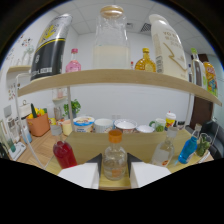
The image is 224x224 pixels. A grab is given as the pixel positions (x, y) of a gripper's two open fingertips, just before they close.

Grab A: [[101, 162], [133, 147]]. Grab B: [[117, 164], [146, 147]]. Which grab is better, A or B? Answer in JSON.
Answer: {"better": "A", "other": "slips"}

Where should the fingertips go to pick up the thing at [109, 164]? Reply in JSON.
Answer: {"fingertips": [[99, 145], [130, 159]]}

